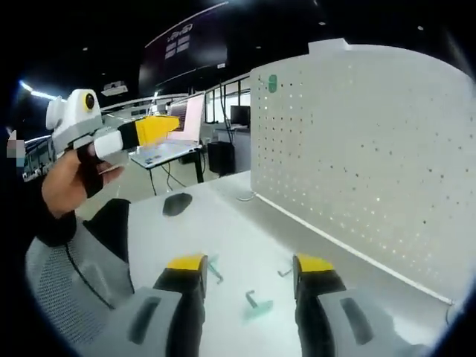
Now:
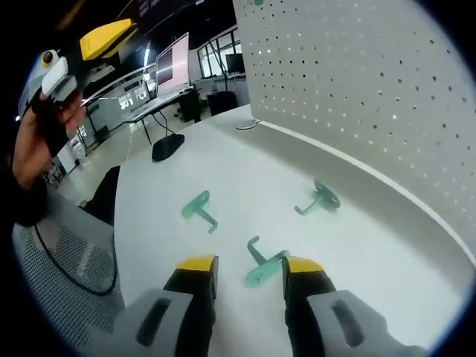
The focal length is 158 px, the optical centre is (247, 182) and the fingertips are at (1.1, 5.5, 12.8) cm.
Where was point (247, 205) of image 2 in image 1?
[245, 268]
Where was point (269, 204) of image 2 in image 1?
[261, 269]
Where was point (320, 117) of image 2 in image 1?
[306, 203]
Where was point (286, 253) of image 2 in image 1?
[272, 302]
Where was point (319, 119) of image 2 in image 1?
[305, 204]
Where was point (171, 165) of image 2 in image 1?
[179, 222]
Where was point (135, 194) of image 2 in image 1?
[149, 242]
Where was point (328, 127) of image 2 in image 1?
[311, 211]
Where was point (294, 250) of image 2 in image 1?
[278, 302]
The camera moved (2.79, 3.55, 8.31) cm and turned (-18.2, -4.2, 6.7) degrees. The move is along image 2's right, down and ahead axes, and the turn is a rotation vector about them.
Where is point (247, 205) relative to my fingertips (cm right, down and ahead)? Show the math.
In image 1: (245, 268)
Lens distortion: large, but it has little effect on this depth
Without the rotation = (245, 268) rotated by (18.2, 4.2, -6.7) degrees = (263, 210)
Disparity in x = 263 - 247 = 16 px
Pixels from centre = 263 - 247 = 16 px
Depth = (focal length × move right - pixels from centre × move ahead) / disparity = (158 × 2.79 - 16 × 8.31) / 16 = (440.82 - 132.96) / 16 = 307.86 / 16 = 19.2 cm
Right of the camera = (x - centre x) × depth / focal length = (247 - 247) × 19.2 / 158 = 0.0 cm
Down from the camera = (y - centre y) × depth / focal length = (205 - 182) × 19.2 / 158 = 2.8 cm
From the fingertips = (right, down, depth) - fingertips = (0.0, 2.8, 19.2) - (1.1, 5.5, 12.8) = (-1.1, -2.7, 6.4) cm
Between the fingers? no
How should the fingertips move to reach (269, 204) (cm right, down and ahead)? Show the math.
In image 1: (261, 269)
Lens distortion: too large to triangulate
Depth ≈ 18.6 cm
Right of the camera ≈ 2.7 cm
Down from the camera ≈ 2.7 cm
From the fingertips = (right, down, depth) - fingertips = (2.7, 2.7, 18.6) - (1.1, 5.5, 12.8) = (1.6, -2.8, 5.8) cm
Between the fingers? no
